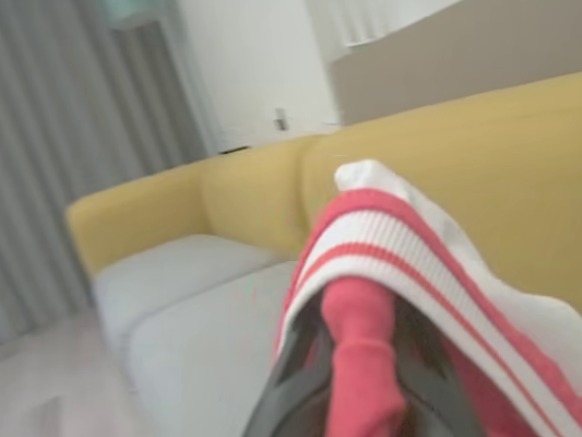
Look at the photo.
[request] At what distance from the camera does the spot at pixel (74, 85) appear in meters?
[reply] 3.35 m
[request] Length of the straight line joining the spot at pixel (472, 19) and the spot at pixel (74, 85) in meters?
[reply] 2.74 m
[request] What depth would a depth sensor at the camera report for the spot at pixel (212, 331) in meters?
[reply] 1.13 m
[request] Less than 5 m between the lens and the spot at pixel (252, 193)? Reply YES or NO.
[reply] YES
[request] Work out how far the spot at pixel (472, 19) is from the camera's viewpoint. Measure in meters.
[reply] 1.19 m
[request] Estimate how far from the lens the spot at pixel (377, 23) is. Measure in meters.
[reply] 1.86 m
